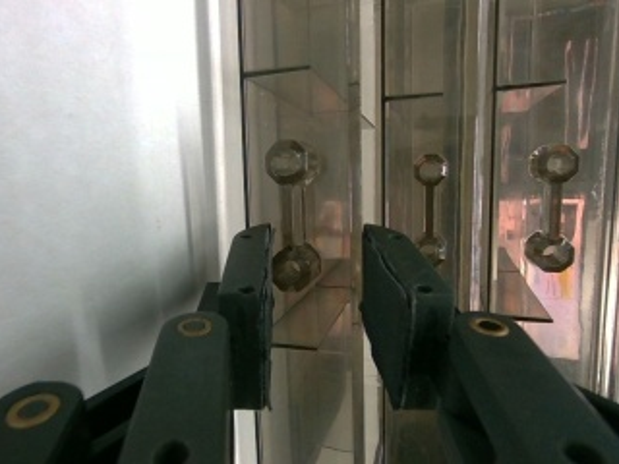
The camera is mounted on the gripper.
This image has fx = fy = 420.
The depth of pixel (579, 260) is 12.9 cm.
The distance separating pixel (204, 41) and pixel (579, 260) is roughly 12.0 cm.
Along the camera's viewing axis, pixel (204, 41) is 9.4 cm out.
The actual distance between pixel (434, 397) and pixel (180, 109) is close to 8.1 cm.
Relative to the camera, pixel (134, 256) sits at a depth of 8.3 cm.
